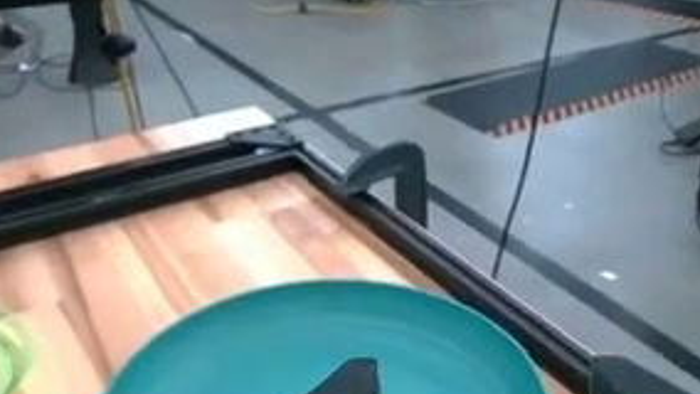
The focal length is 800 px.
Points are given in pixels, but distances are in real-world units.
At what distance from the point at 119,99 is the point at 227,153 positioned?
2587mm

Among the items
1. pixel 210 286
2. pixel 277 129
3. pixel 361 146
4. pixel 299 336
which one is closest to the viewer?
pixel 299 336

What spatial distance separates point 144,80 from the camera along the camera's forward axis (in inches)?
137.04

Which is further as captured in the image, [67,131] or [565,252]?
[67,131]

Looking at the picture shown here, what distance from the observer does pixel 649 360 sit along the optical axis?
174.2 cm

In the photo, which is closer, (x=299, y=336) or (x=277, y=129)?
(x=299, y=336)

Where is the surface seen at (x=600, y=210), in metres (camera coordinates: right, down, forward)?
(0.762, 0.041, 2.375)

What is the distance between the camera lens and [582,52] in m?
3.70

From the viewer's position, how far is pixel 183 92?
3.28 m

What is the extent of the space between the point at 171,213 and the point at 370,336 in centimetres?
27.4

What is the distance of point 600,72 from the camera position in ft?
11.35

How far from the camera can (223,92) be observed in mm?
3333

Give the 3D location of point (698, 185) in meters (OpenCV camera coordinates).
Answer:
(1.047, -0.034, 2.321)

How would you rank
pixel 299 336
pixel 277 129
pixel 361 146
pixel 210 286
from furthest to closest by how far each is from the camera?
1. pixel 361 146
2. pixel 277 129
3. pixel 210 286
4. pixel 299 336

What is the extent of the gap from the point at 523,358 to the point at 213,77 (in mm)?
3141

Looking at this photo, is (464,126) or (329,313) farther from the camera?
(464,126)

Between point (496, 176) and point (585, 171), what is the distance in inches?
11.88

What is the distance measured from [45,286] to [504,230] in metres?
1.80

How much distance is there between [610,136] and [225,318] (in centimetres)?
255.8

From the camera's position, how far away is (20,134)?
298.1 cm

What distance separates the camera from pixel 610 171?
260.9cm

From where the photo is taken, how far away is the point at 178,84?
337.0cm

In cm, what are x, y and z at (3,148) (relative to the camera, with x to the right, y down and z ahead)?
(-117.8, -16.0, 287.1)
